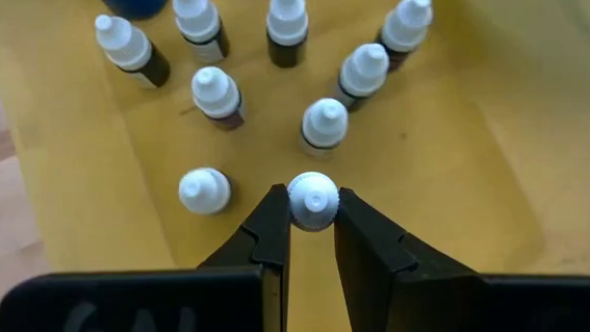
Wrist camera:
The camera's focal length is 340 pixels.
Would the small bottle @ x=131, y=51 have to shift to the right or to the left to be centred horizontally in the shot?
right
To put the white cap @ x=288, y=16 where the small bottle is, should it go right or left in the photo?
left
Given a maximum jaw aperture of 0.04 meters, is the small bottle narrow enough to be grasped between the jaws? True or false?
true
